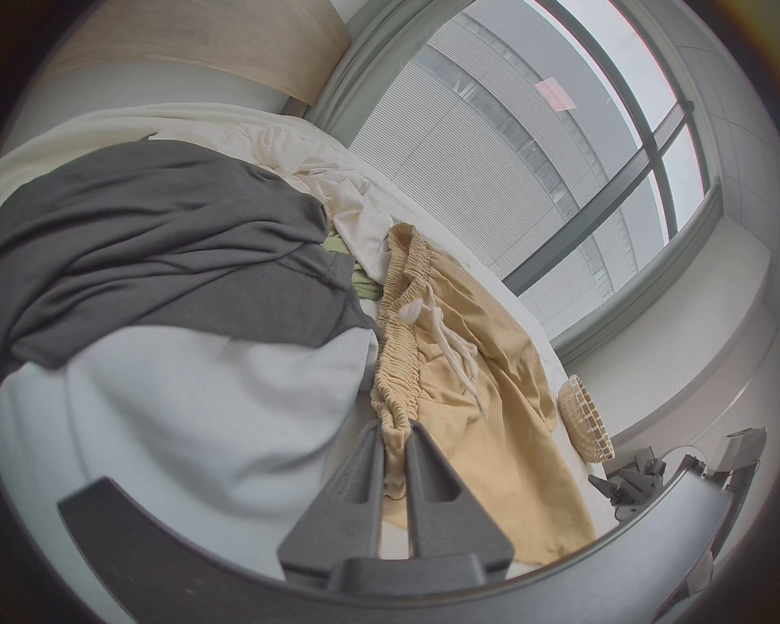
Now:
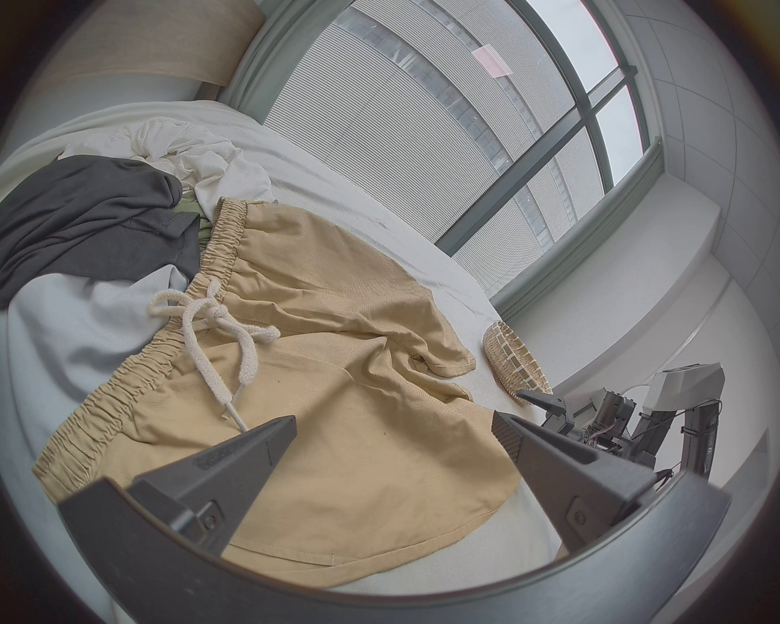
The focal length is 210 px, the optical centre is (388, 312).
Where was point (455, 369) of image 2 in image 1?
[550, 424]
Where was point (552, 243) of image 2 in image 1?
[613, 289]
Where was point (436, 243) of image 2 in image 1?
[504, 281]
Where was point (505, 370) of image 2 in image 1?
[580, 428]
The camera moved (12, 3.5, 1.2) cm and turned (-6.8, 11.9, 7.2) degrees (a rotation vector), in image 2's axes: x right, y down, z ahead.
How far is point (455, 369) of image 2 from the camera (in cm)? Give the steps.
In image 1: (550, 424)
Lens distortion: too large to triangulate
Depth by eye ≈ 36.4 cm
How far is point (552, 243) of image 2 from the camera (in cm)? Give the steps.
In image 1: (613, 289)
Lens distortion: too large to triangulate
Depth by eye ≈ 147.1 cm
